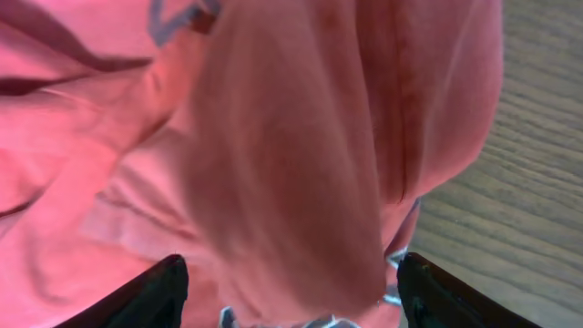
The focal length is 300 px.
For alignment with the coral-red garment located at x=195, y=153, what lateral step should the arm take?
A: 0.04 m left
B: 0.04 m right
A: 0.04 m left
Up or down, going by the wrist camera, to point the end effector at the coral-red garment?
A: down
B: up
B: up
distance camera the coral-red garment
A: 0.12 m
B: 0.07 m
A: 0.12 m
